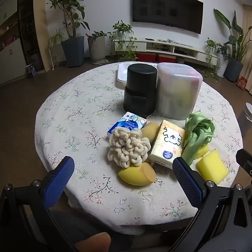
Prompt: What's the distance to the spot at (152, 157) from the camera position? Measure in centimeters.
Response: ~18.2cm

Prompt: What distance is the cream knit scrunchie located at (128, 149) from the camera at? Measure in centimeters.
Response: ~18.2cm

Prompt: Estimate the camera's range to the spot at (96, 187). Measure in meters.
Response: ~0.182m

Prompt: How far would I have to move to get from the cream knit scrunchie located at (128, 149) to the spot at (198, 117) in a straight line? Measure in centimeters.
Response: ~12.6cm

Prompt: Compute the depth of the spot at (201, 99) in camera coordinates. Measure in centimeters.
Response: ~36.5cm

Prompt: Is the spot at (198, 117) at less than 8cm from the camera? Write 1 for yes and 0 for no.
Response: 0

